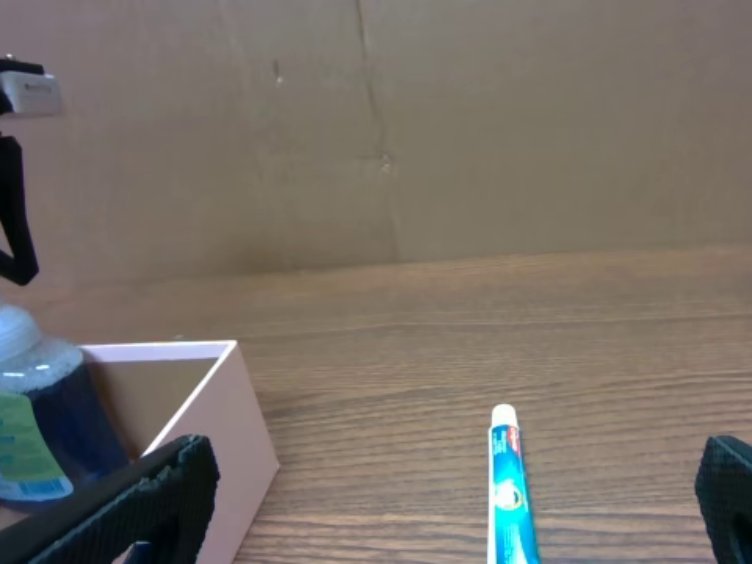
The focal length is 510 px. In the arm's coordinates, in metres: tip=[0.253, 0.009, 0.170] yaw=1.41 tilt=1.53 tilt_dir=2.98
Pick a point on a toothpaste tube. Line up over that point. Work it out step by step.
Toothpaste tube: pixel (511, 525)
Where the gripper would land: below the image
Gap right in the image ~ 0.017 m
Gap up in the image ~ 0.115 m
Image right, in the arm's axes = (cos(yaw), sin(yaw)) = (cos(1.41), sin(1.41)) = (0.160, 0.987)
Image up, in the arm's axes = (-sin(yaw), cos(yaw)) = (-0.987, 0.160)
Move = gap right * image right + gap up * image up = 0.017 * (0.160, 0.987) + 0.115 * (-0.987, 0.160) = (-0.111, 0.035) m
Target = tip + move = (0.253, 0.009) + (-0.111, 0.035) = (0.142, 0.044) m
Distance to move = sqrt((-0.111)**2 + 0.035**2) = 0.116 m
Already lined up (within 0.02 m)? 0.116 >= 0.02, so no
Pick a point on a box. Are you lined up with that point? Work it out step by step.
Box: pixel (174, 384)
Where the gripper would land: below the image
Gap right in the image ~ -0.189 m
Gap up in the image ~ 0.188 m
Image right, in the arm's axes = (cos(yaw), sin(yaw)) = (cos(1.41), sin(1.41)) = (0.160, 0.987)
Image up, in the arm's axes = (-sin(yaw), cos(yaw)) = (-0.987, 0.160)
Move = gap right * image right + gap up * image up = -0.189 * (0.160, 0.987) + 0.188 * (-0.987, 0.160) = (-0.216, -0.156) m
Target = tip + move = (0.253, 0.009) + (-0.216, -0.156) = (0.037, -0.147) m
Distance to move = sqrt((-0.216)**2 + (-0.156)**2) = 0.266 m
Lined up (within 0.02 m)? 0.266 >= 0.02, so no
